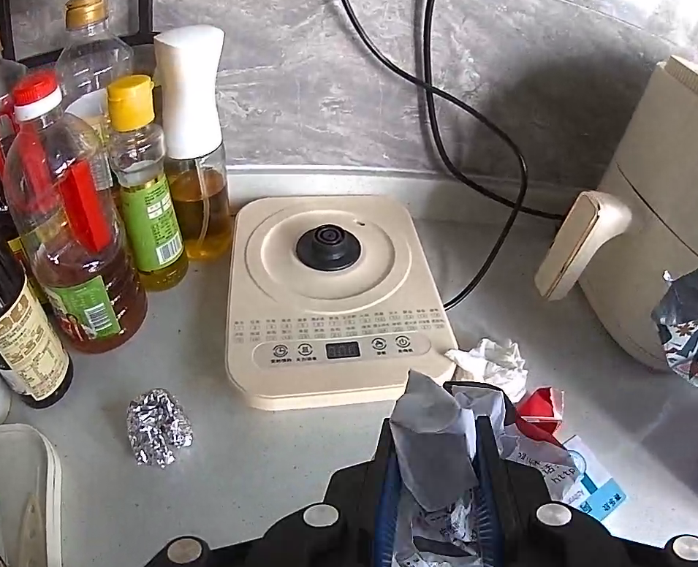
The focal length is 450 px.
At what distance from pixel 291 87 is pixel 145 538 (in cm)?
37.3

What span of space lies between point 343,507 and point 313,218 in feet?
1.156

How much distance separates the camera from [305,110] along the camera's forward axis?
0.398 meters

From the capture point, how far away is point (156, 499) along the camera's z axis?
0.826 ft

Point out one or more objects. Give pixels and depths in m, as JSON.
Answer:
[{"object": "paper wad", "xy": [433, 457], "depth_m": 0.100}]

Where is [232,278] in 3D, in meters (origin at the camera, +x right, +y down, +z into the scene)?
(-0.095, -0.005, 0.357)

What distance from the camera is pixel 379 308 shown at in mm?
345

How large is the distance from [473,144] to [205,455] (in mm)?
371

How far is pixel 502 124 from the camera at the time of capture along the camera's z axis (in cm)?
41.4

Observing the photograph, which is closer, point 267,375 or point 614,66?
point 267,375

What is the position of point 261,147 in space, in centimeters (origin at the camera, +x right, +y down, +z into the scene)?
(-8.9, -13.2, 42.2)

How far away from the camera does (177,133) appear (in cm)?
32.7

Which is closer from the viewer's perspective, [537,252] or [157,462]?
[157,462]

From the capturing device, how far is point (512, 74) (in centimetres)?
37.5

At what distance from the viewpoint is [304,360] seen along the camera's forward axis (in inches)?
12.08

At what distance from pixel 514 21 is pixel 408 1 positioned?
0.323ft

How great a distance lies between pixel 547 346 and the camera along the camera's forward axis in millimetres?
363

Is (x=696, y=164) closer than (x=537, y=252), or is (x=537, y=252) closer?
(x=696, y=164)
